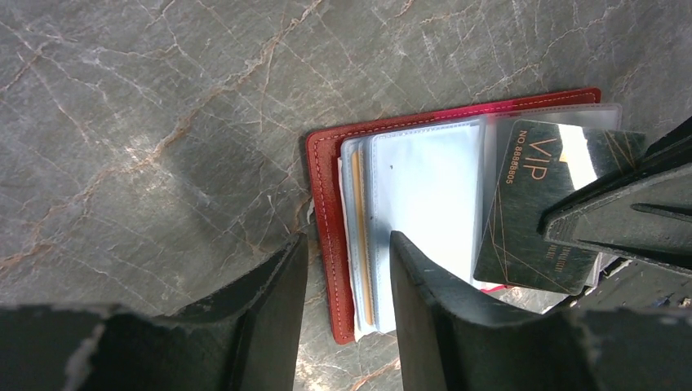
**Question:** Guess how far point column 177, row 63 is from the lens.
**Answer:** 11.7 cm

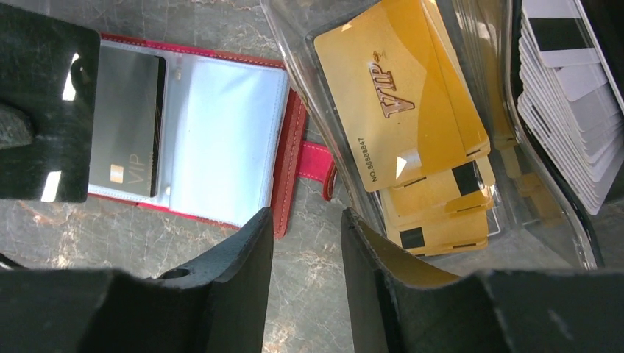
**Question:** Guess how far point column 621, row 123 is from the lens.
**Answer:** 11.8 cm

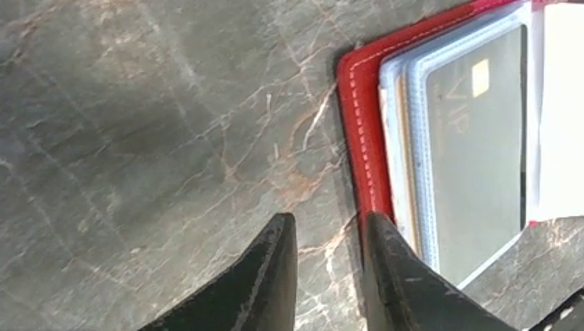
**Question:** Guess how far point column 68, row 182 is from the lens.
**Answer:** 13.9 cm

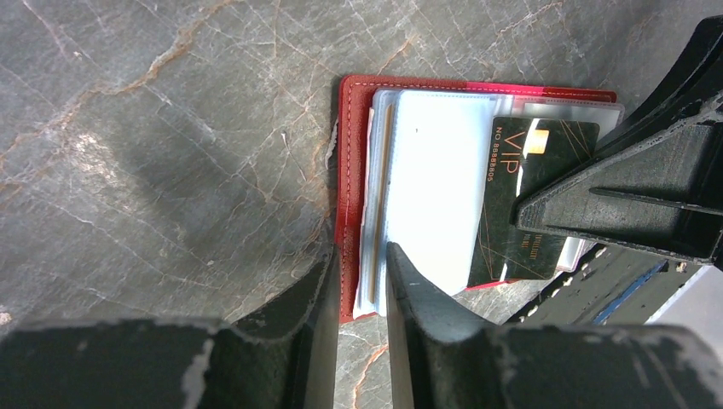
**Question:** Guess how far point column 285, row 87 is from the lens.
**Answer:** 12.4 cm

